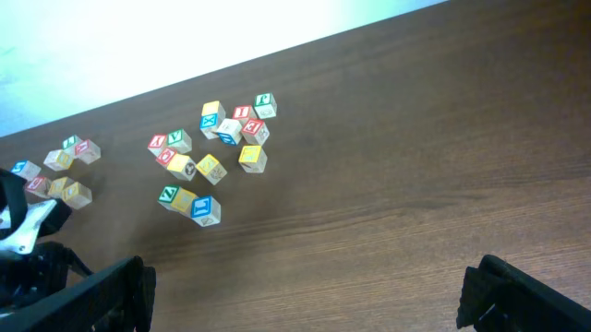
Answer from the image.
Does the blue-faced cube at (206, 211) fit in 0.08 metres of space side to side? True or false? True
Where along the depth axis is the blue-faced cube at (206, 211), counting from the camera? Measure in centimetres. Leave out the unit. 41.5
